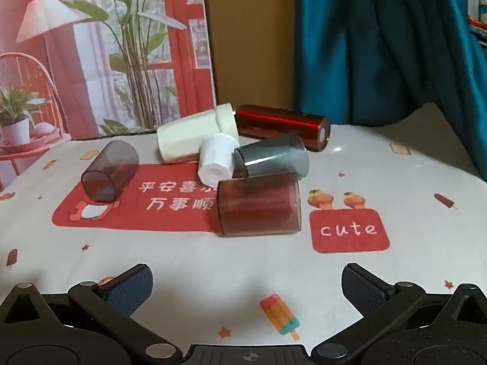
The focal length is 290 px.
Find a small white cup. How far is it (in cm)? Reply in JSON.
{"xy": [217, 159], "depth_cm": 39.9}
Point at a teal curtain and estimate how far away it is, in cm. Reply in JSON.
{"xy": [378, 22], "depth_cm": 40.2}
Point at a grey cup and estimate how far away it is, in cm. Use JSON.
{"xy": [271, 157], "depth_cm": 38.4}
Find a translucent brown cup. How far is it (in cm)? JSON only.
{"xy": [259, 204], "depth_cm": 30.9}
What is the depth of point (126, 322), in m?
0.066
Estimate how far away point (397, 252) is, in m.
0.293
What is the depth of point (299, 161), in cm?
39.0
